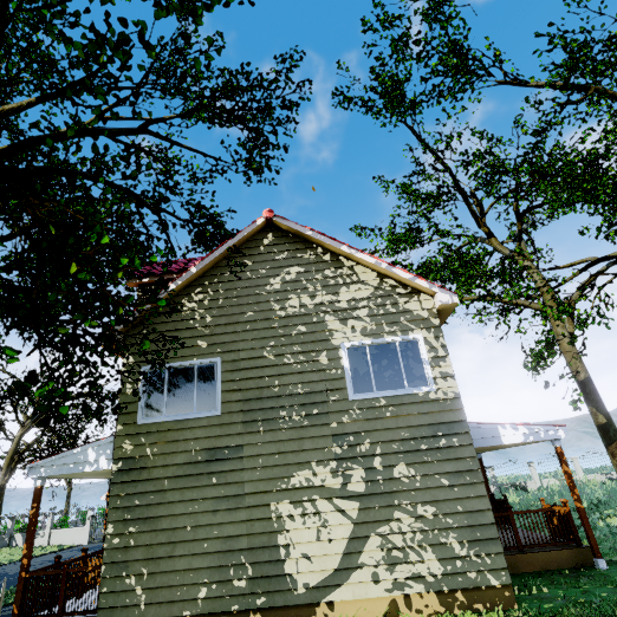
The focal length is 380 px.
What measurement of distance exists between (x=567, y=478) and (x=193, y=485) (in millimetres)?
9255

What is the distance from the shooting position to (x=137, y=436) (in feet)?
28.5

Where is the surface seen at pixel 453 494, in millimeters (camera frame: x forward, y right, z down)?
(7907, 2978, 3852)

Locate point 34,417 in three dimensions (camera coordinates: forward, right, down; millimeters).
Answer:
(26315, -19457, 7795)

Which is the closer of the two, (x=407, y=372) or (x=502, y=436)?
(x=407, y=372)

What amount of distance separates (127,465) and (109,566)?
1.92 metres

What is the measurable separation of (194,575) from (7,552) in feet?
95.6

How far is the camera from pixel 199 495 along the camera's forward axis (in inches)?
319

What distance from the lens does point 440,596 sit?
724 cm

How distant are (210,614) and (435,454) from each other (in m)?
5.46

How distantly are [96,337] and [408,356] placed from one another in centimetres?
674

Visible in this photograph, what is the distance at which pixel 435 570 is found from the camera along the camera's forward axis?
7386mm

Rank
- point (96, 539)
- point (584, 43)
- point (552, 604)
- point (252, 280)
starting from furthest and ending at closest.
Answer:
point (96, 539) → point (584, 43) → point (252, 280) → point (552, 604)

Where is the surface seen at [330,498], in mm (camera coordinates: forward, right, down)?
(7986, 450, 4002)

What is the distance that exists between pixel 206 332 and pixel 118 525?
4561 mm

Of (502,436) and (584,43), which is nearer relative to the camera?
(502,436)

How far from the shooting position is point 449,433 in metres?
8.40

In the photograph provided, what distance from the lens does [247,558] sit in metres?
7.59

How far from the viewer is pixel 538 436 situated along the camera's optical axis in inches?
401

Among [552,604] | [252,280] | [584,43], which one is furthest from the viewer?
[584,43]

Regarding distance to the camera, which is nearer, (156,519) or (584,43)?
(156,519)

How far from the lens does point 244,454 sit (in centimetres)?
841

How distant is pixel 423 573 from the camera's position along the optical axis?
7.37m
